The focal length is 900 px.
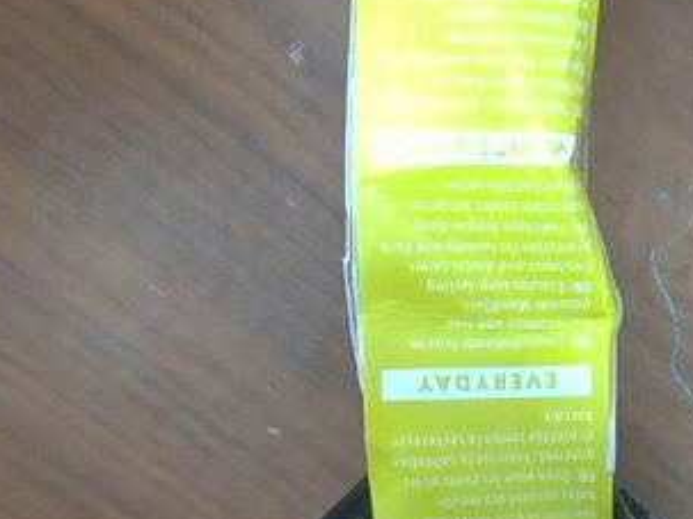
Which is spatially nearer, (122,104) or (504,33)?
(504,33)

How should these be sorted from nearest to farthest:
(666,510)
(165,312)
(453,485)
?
(453,485) < (666,510) < (165,312)

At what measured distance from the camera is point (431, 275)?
0.380 ft

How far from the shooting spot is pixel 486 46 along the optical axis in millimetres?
116

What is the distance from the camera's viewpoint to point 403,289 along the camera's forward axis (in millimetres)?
116

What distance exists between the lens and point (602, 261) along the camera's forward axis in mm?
114

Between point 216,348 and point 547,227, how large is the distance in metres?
0.103

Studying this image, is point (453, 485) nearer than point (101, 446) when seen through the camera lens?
Yes

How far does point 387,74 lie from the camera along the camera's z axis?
118 mm

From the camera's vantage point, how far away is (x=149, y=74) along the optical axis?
205 mm

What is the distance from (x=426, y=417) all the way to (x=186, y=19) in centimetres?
12.1

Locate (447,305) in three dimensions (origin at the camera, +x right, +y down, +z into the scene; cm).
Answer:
(1.3, 0.6, 11.5)

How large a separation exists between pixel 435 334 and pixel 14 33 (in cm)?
13.8

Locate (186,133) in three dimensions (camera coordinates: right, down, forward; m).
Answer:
(-0.033, -0.026, 0.203)

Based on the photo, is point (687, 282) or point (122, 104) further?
point (122, 104)

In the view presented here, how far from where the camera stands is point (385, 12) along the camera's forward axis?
0.118 m

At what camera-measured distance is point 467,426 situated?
113mm

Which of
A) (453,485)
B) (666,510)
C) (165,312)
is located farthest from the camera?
(165,312)

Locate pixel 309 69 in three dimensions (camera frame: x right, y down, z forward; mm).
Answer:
(-7, -39, 198)

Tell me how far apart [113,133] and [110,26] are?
22mm

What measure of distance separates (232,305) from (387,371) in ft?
0.289

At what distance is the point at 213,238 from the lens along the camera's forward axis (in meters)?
0.200

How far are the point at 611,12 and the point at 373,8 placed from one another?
0.085m
